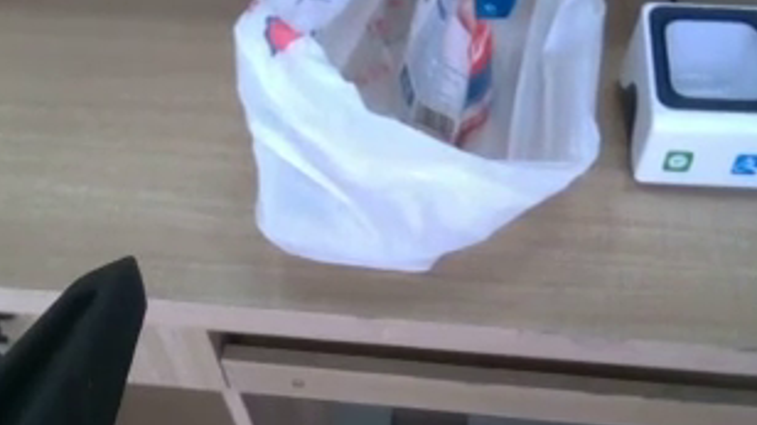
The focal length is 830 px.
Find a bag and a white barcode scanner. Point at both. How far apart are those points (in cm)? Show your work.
Bag: pixel (382, 200), depth ≈ 44.3 cm
White barcode scanner: pixel (704, 77), depth ≈ 50.4 cm
Gap across the image ≈ 21.6 cm
Depth gap = 50.4 - 44.3 = 6.1 cm
Straight-line distance = sqrt(gap across the image^2 + depth gap^2) = sqrt(21.6^2 + 6.1^2) = 22.4 cm
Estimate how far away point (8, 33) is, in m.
0.62
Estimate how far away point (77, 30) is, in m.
0.62
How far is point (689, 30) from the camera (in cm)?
52.0
